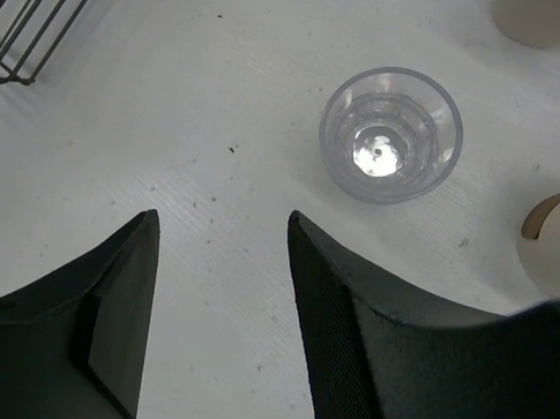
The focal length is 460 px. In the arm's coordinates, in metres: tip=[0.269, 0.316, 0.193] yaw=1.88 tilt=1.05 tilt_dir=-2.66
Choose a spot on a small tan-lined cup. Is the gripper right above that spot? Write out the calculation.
Small tan-lined cup: pixel (553, 231)
Where the gripper would land: (296, 218)
Offset right in the picture ≈ 0.135 m
Offset up in the picture ≈ -0.007 m
Picture right, in the arm's axes = (cos(yaw), sin(yaw)) = (cos(1.88), sin(1.88)) = (-0.304, 0.953)
Picture up, in the arm's axes = (-sin(yaw), cos(yaw)) = (-0.953, -0.304)
Move = offset right * picture right + offset up * picture up = 0.135 * (-0.304, 0.953) + (-0.007) * (-0.953, -0.304) = (-0.034, 0.131) m
Goal = tip + move = (0.269, 0.316) + (-0.034, 0.131) = (0.235, 0.447) m
Length of the move = sqrt((-0.034)^2 + 0.131^2) = 0.135 m
Lined up (within 0.02 m)? 0.135 >= 0.02, so no
